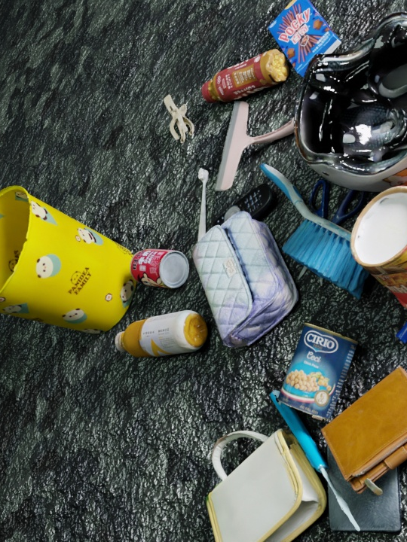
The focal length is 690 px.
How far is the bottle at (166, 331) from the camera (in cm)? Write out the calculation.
Opposite edges: (115, 344), (207, 328)
Real size ≈ 15.7 cm
Apparent size = √((207 - 115)² + (344 - 328)²) = 93 px
Depth = focal length × real size / apparent size = 690 × 15.7 / 93 = 116.5 cm
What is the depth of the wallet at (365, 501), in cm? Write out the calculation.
Opposite edges: (331, 452), (331, 529)
Real size ≈ 9.4 cm
Apparent size = 529 - 452 = 77 px
Depth = focal length × real size / apparent size = 690 × 9.4 / 77 = 84.2 cm
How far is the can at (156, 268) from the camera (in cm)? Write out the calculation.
Opposite edges: (130, 265), (189, 270)
Real size ≈ 10.4 cm
Apparent size = √((189 - 130)² + (270 - 265)²) = 59 px
Depth = focal length × real size / apparent size = 690 × 10.4 / 59 = 121.6 cm
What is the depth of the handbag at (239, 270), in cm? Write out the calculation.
Opposite edges: (227, 214), (273, 327)
Real size ≈ 18.9 cm
Apparent size = √((273 - 227)² + (327 - 214)²) = 122 px
Depth = focal length × real size / apparent size = 690 × 18.9 / 122 = 106.9 cm
